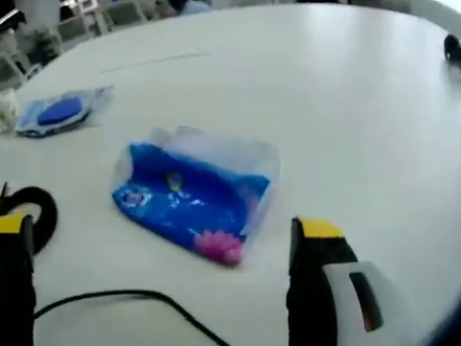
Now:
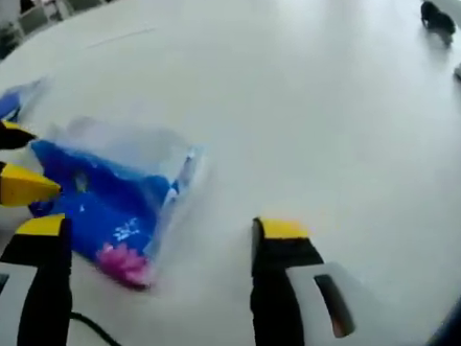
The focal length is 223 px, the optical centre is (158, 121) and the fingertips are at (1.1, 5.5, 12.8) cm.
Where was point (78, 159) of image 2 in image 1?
[181, 161]
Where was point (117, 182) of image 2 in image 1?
[216, 181]
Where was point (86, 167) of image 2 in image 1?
[186, 169]
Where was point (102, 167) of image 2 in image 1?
[204, 168]
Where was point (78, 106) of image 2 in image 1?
[144, 115]
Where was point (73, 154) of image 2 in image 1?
[177, 157]
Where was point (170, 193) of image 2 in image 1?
[267, 190]
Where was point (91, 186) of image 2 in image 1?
[186, 185]
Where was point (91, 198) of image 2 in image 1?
[185, 194]
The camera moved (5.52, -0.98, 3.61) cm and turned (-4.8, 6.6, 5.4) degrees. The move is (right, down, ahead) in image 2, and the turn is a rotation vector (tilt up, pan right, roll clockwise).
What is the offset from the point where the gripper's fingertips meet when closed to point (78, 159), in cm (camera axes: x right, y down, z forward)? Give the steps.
Match in image 1: (181, 161)
Lens distortion: small
Without the rotation = (181, 161) rotated by (4.8, -6.6, -5.4) degrees = (158, 141)
Disparity in x = 158 − 78 = 80 px
Pixels from centre = 158 − 158 = 0 px
Depth = (focal length × move right − pixels from centre × move ahead) / disparity = (223 × 5.52 − 0 × 3.61) / 80 = (1230.96 − 0) / 80 = 1230.96 / 80 = 15.4 cm
Right of the camera ≈ -5.8 cm
Down from the camera ≈ 2.8 cm
Offset = (right, down, depth) − fingertips = (-5.8, 2.8, 15.4) − (1.1, 5.5, 12.8) = (-6.9, -2.7, 2.6) cm
Would the fingertips close on that exact spot? no
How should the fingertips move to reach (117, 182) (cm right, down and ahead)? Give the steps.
Match in image 1: (216, 181)
Lens distortion: small
Without the rotation = (216, 181) rotated by (4.8, -6.6, -5.4) degrees = (193, 156)
Disparity in x = 193 − 117 = 76 px
Pixels from centre = 193 − 158 = 35 px
Depth = (focal length × move right − pixels from centre × move ahead) / disparity = (223 × 5.52 − 35 × 3.61) / 76 = (1230.96 − 126.35) / 76 = 1104.61 / 76 = 14.5 cm
Right of the camera ≈ -2.8 cm
Down from the camera ≈ 4.1 cm
Offset = (right, down, depth) − fingertips = (-2.8, 4.1, 14.5) − (1.1, 5.5, 12.8) = (-3.9, -1.4, 1.7) cm
Would the fingertips close on that exact spot? no
